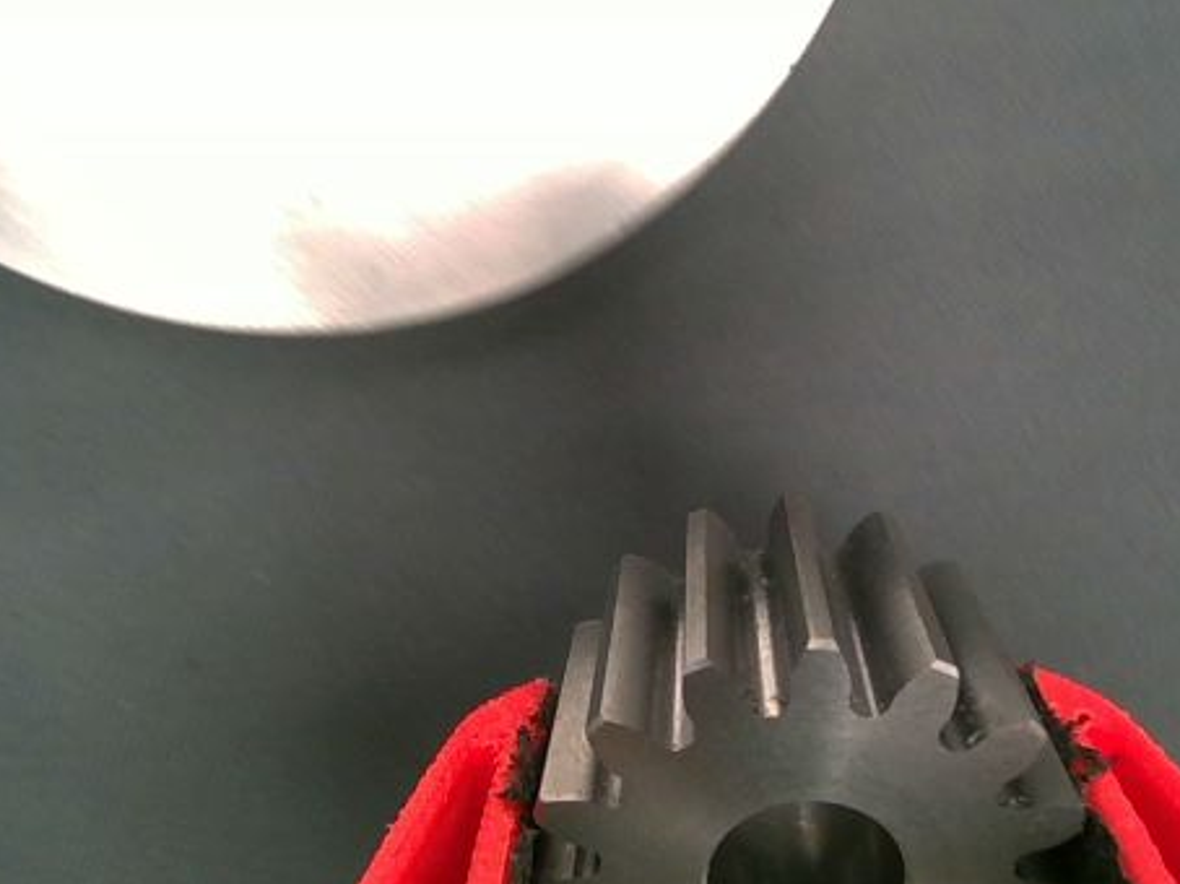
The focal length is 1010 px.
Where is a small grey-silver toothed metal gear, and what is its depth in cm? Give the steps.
Position in the image: (804, 781)
Edges: (551, 740), (1070, 834)
Size in the image = sqrt((1070 - 551)**2 + (834 - 740)**2) = 527 px
Actual size ~ 4.0 cm
Distance = focal length * actual size / size in the image = 1010 * 4.0 / 527 = 7.7 cm
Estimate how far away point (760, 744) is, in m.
0.073
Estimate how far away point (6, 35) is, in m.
0.101
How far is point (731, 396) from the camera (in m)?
0.130
